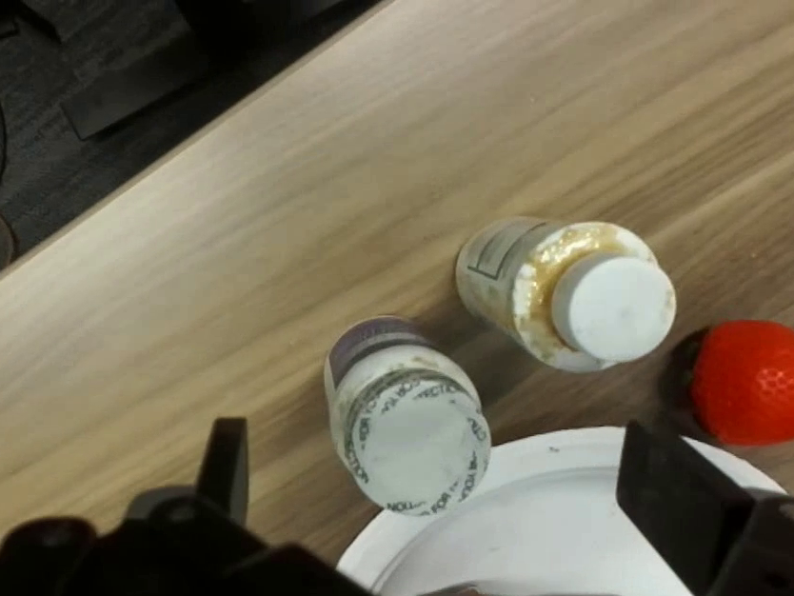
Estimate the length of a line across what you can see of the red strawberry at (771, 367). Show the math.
Actual size ≈ 4.2 cm
Edges: (771, 322), (771, 445)
Size in the image = 445 - 322 = 123 px
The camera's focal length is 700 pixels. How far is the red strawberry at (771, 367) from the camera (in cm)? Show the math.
Distance = focal length × actual size / size in the image = 700 × 4.2 / 123 = 23.9 cm
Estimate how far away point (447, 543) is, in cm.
28.5
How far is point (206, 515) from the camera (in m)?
0.11
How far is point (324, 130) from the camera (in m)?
0.25
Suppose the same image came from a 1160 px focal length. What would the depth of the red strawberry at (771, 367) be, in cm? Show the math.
Distance = focal length × actual size / size in the image = 1160 × 4.2 / 123 = 39.6 cm
